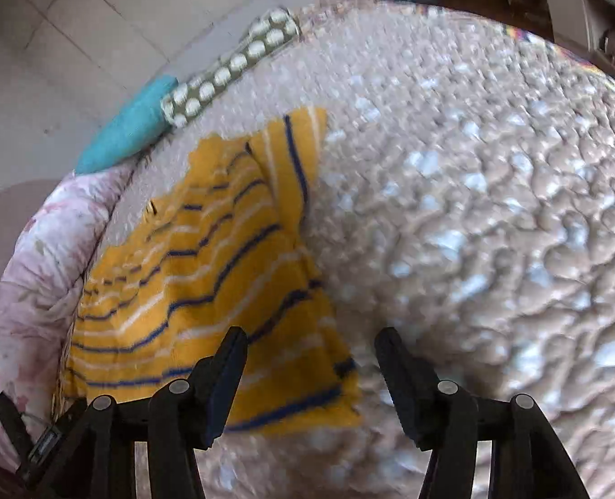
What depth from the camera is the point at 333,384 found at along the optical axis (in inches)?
4.09

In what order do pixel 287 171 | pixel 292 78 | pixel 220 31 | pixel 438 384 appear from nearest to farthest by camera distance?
1. pixel 438 384
2. pixel 287 171
3. pixel 292 78
4. pixel 220 31

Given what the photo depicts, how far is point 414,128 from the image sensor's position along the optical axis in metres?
0.16

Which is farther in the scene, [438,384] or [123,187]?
[123,187]

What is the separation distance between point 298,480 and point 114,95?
2502 millimetres

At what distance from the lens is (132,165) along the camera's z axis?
2.498ft

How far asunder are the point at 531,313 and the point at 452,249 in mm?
46

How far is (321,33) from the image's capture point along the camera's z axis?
408mm

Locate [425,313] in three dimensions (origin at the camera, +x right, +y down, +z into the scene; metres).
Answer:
(0.049, 0.026, 0.105)

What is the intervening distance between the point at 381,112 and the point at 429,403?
0.19 metres

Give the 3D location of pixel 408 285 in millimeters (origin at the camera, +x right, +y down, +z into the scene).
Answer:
(44, 15, 115)

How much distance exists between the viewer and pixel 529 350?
73 millimetres

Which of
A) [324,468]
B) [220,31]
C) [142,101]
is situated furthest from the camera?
[220,31]

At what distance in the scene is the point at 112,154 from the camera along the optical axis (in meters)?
0.65

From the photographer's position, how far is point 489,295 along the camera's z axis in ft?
0.30

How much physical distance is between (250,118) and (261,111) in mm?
17

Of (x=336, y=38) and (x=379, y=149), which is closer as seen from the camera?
(x=379, y=149)

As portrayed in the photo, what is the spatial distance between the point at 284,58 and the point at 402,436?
534 mm

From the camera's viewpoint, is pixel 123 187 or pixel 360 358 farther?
pixel 123 187

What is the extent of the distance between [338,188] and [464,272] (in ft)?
0.30

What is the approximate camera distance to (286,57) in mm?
407

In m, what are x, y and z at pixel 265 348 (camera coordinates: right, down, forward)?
(-0.020, 0.046, 0.122)

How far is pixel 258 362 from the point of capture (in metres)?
0.12
